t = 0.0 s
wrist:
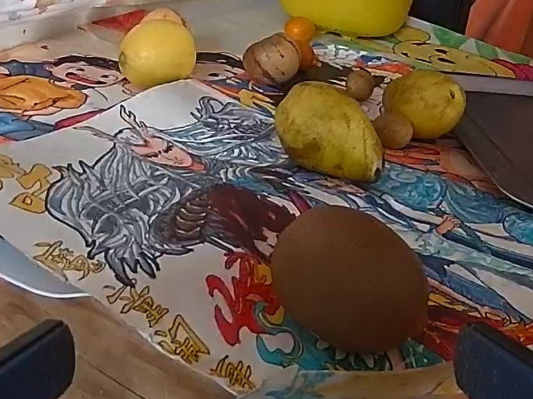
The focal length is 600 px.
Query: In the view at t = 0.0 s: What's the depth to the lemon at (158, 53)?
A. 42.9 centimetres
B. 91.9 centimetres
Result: A.
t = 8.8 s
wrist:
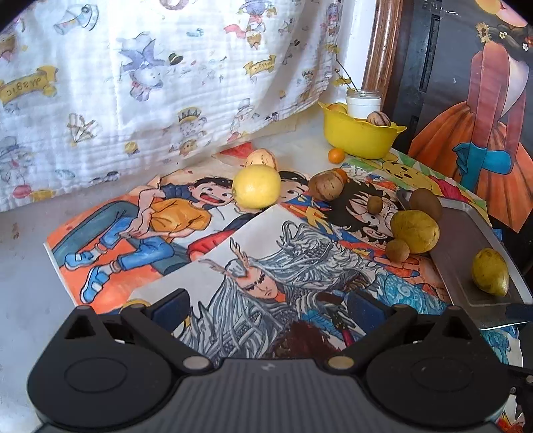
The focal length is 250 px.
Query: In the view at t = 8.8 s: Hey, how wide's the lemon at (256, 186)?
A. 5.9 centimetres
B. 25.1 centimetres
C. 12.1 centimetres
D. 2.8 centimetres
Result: A.
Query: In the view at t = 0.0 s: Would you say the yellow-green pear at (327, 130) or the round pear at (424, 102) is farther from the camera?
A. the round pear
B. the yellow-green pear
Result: A.
